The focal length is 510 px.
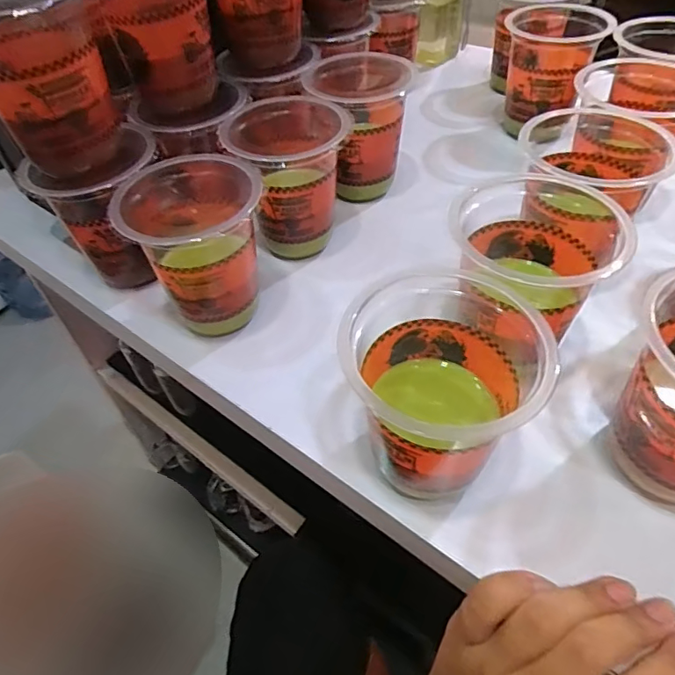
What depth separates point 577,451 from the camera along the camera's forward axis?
30.1 centimetres

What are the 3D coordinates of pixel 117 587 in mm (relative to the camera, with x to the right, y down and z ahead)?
(-533, 597, 1257)

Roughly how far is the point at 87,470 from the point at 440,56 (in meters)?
1.150

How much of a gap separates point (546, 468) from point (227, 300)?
21.5 cm

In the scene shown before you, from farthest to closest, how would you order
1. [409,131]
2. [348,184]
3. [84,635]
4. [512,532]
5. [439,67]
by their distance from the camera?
1. [84,635]
2. [439,67]
3. [409,131]
4. [348,184]
5. [512,532]

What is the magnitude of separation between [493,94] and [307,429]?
18.85 inches

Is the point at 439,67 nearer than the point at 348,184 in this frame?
No

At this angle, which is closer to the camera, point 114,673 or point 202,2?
point 202,2

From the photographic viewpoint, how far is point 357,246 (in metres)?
0.418

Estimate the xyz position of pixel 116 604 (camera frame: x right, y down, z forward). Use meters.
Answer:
(-0.535, 0.637, 1.261)

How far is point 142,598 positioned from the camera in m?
1.290

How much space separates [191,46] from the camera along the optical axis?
329 mm

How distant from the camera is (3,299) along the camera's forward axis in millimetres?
1503

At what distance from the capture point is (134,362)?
2.488ft

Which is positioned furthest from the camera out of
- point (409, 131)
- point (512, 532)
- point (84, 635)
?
point (84, 635)

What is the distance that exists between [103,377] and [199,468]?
0.350 m

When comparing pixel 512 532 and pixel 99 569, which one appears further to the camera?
pixel 99 569

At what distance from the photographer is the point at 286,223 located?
0.377 metres

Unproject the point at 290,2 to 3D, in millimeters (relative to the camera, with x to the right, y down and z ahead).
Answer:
(-37, -261, 374)

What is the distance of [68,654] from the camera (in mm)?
1199

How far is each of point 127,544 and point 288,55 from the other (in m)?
1.250

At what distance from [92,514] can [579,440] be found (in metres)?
1.228

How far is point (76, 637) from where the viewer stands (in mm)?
1206
